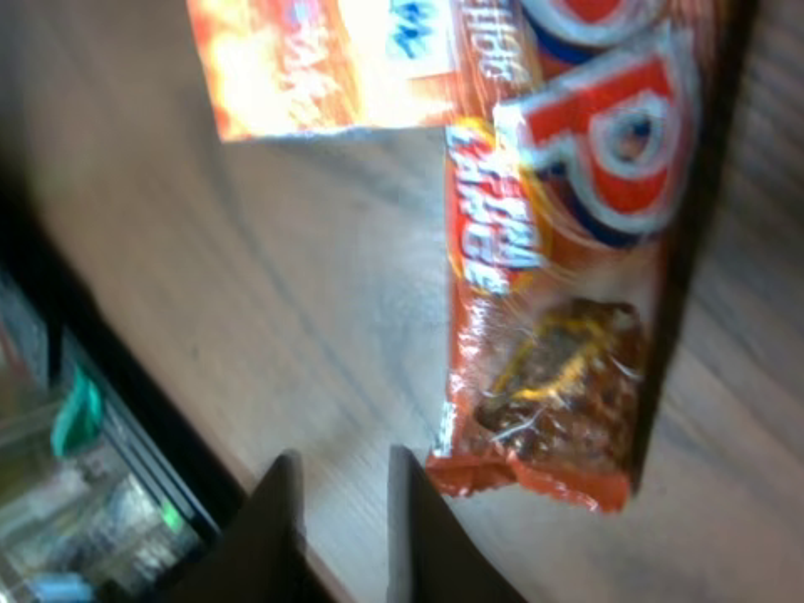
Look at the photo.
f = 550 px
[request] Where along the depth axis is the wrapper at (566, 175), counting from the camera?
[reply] about 3.6 in
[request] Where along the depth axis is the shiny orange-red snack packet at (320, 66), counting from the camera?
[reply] about 4.5 in
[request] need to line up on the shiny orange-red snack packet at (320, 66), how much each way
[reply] 0.2 in left, 2.7 in up
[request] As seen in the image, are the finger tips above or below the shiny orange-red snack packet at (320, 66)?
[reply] below
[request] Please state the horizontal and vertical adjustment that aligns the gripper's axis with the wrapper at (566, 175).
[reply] 1.5 in right, 2.1 in up
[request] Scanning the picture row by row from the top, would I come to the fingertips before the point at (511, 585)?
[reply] yes
